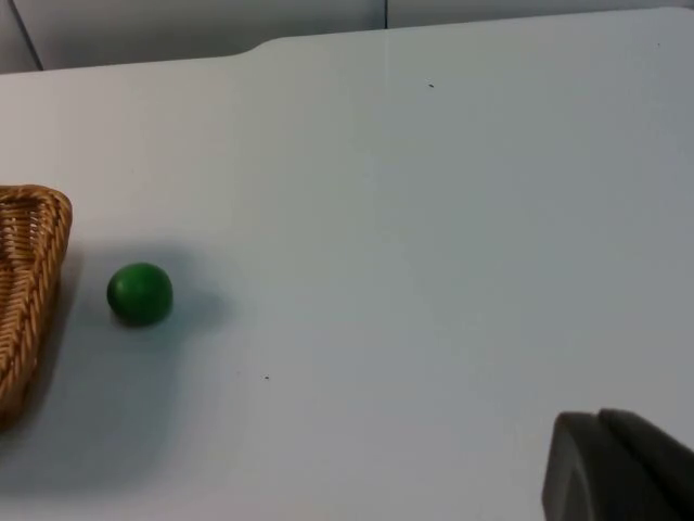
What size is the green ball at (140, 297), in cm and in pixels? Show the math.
Real span ~ 4.4 cm
Edges: (140, 263), (140, 325)
Span in the image = 325 - 263 = 62 px
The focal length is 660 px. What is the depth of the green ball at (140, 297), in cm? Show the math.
Depth = focal length * real span / span in the image = 660 * 4.4 / 62 = 46.8 cm
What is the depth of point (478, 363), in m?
0.439
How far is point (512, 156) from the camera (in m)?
0.582
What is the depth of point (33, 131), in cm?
63.4
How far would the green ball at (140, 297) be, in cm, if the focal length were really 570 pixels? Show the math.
Depth = focal length * real span / span in the image = 570 * 4.4 / 62 = 40.5 cm
